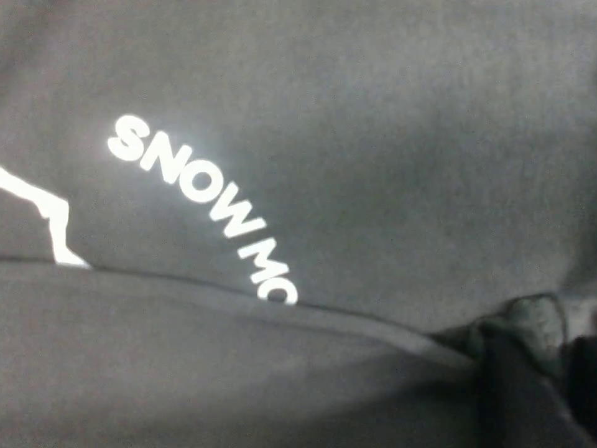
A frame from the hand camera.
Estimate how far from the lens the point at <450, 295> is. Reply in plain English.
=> The distance between the lens and the point at <450, 295> is 117 millimeters.
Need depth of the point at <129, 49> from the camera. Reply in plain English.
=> Measured from the camera, the point at <129, 49> is 110 millimeters away.
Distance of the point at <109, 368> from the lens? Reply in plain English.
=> The point at <109, 368> sits 133 millimeters from the camera.
